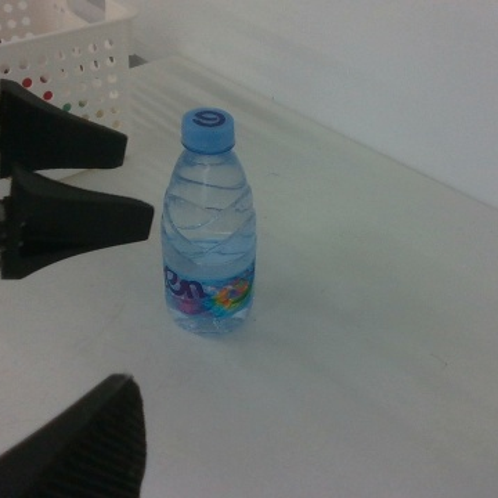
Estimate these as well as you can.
side-to-side offset of the shiny printed label seen at <215, 298> from fingertips
Give it in centimeters. Number only. Positive means right.
-6.4
side-to-side offset of the bottle seen at <209, 230> from fingertips
Give it in centimeters. Number only. Positive means right.
-6.4
In gripper-forward terms, how far away is the bottle seen at <209, 230> from the tips, in centimeters? Number only.
27.5
How far ahead of your fingertips is the shiny printed label seen at <215, 298>, counting only the way the gripper faces, in centimeters? Number only.
28.9
